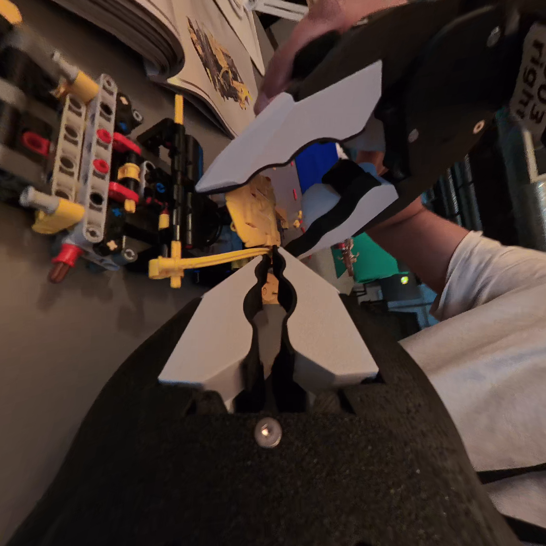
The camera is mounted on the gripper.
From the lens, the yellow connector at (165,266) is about 4.0 inches away.
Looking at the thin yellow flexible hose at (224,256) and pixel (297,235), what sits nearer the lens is the thin yellow flexible hose at (224,256).
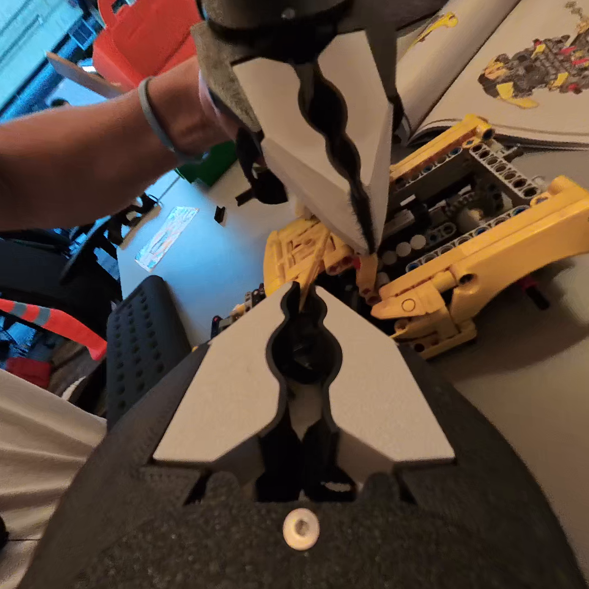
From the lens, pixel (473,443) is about 2.5 inches away.
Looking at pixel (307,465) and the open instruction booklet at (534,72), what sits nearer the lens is pixel (307,465).
